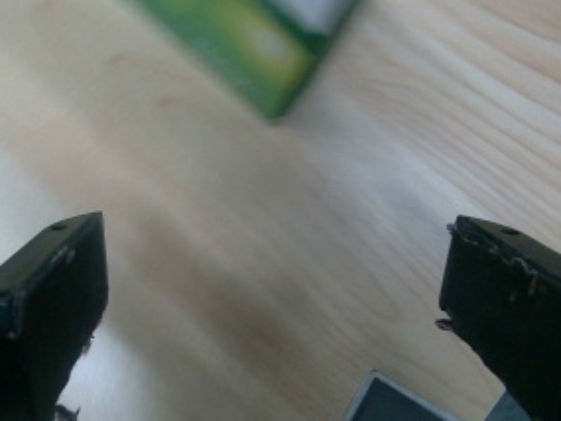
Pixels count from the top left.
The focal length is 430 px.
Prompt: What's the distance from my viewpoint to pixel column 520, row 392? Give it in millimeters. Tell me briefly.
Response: From the viewpoint of this photo, pixel column 520, row 392 is 79 millimeters away.

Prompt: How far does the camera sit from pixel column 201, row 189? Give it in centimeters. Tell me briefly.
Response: The camera sees pixel column 201, row 189 at a depth of 14 centimeters.

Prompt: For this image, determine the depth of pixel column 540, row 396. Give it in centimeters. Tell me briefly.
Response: In camera coordinates, pixel column 540, row 396 has a depth of 7 centimeters.

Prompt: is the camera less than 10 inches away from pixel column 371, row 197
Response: Yes

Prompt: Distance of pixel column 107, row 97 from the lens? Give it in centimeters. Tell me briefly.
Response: The camera sees pixel column 107, row 97 at a depth of 13 centimeters.

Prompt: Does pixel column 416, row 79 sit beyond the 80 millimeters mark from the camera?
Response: Yes

